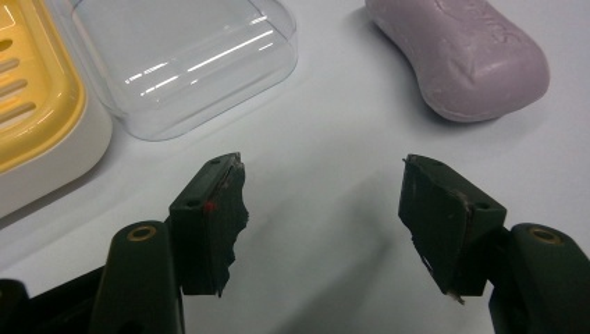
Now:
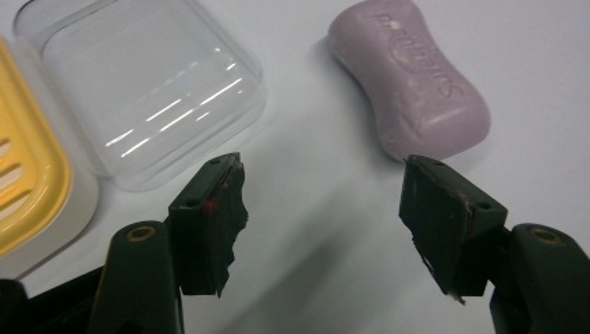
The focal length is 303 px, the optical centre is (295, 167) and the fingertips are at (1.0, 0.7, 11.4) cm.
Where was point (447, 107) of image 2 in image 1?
[503, 52]
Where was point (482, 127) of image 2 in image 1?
[543, 76]
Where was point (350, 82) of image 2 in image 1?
[387, 47]
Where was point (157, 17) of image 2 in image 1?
out of view
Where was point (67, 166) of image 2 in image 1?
[82, 90]
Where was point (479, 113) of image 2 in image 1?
[538, 60]
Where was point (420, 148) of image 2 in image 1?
[474, 95]
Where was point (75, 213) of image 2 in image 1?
[86, 145]
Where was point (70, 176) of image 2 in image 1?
[84, 100]
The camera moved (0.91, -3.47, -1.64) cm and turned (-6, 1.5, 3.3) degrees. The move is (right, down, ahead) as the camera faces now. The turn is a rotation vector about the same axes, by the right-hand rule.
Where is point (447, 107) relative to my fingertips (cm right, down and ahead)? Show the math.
Same point in image 1: (503, 52)
Lens distortion: small
With the camera's turn undone = (503, 52) rotated by (6, -1.5, -3.3) degrees = (493, 4)
Disparity in y = 4 - 107 = -103 px
Pixels from centre = 4 - 167 = -163 px
Depth = (focal length * move down - pixels from centre * move ahead) / disparity = (303 * (-3.47) - (-163) * (-1.64)) / (-103) = (-1051.41 - 267.32) / (-103) = -1318.73 / (-103) = 12.8 cm
Right of the camera = (x - centre x) * depth / focal length = (447 - 295) * 12.8 / 303 = 6.4 cm
Down from the camera = (y - centre y) * depth / focal length = (107 - 167) * 12.8 / 303 = -2.5 cm
From the fingertips = (right, down, depth) - fingertips = (6.4, -2.5, 12.8) - (1.0, 0.7, 11.4) = (5.4, -3.2, 1.4) cm
Would the fingertips close on that exact spot? no
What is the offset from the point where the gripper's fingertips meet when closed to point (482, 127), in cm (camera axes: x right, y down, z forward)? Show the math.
Same point in image 1: (543, 76)
Lens distortion: small
With the camera's turn undone = (543, 76) rotated by (6, -1.5, -3.3) degrees = (533, 28)
Disparity in y = 28 - 127 = -99 px
Pixels from centre = 28 - 167 = -139 px
Depth = (focal length * move down - pixels from centre * move ahead) / disparity = (303 * (-3.47) - (-139) * (-1.64)) / (-99) = (-1051.41 - 227.96) / (-99) = -1279.37 / (-99) = 12.9 cm
Right of the camera = (x - centre x) * depth / focal length = (482 - 295) * 12.9 / 303 = 8.0 cm
Down from the camera = (y - centre y) * depth / focal length = (127 - 167) * 12.9 / 303 = -1.7 cm
From the fingertips = (right, down, depth) - fingertips = (8.0, -1.7, 12.9) - (1.0, 0.7, 11.4) = (7.0, -2.4, 1.5) cm
Would the fingertips close on that exact spot? no
